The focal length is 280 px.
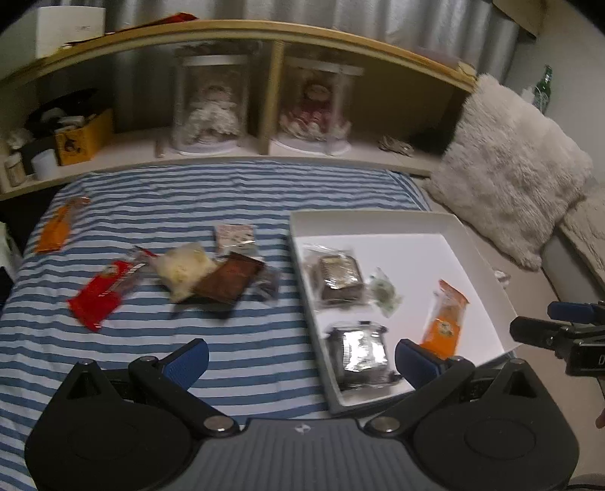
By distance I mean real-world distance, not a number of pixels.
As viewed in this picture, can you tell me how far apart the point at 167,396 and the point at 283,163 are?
1.838 feet

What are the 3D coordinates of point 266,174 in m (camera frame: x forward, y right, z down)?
(0.518, -0.067, -0.195)

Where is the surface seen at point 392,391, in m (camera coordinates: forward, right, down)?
(0.297, 0.105, 0.134)

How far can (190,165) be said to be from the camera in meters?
0.500

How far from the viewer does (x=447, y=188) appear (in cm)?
57.4

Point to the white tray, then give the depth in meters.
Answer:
[469, 262], 0.444 meters

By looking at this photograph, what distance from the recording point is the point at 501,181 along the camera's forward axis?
18.77 inches

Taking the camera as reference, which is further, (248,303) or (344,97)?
(344,97)

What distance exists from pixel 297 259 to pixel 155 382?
28.8cm

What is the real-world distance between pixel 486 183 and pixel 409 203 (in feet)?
0.642

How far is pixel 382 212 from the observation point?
435mm

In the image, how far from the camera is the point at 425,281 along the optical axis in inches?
16.54

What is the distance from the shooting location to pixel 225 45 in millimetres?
409

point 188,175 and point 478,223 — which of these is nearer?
point 188,175

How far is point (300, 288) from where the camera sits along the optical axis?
0.355m

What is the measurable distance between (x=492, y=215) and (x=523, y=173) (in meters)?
0.125

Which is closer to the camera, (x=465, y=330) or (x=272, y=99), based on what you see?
(x=465, y=330)

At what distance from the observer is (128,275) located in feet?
0.972
